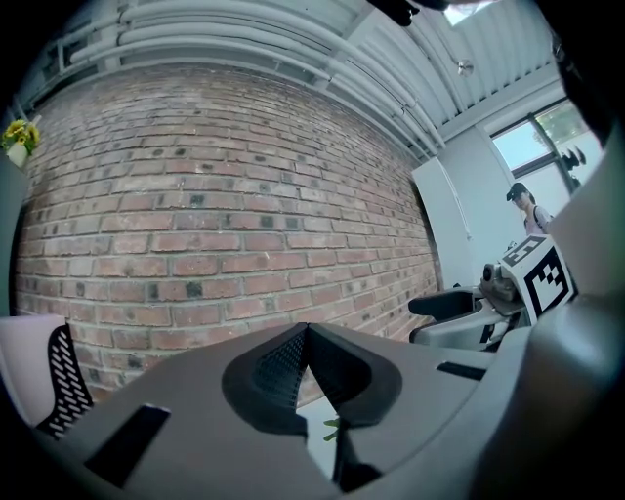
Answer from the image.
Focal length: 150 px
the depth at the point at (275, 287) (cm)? 38.9 centimetres
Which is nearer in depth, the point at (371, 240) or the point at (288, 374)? the point at (288, 374)
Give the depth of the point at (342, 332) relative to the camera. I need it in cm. 9.0 centimetres
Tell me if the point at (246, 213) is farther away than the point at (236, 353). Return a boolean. true
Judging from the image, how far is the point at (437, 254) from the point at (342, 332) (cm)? 154.1 centimetres
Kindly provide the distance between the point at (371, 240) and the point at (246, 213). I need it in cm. 52.2 centimetres
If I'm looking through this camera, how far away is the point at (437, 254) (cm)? 112.5 centimetres
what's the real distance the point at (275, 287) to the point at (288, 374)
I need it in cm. 32.4 centimetres
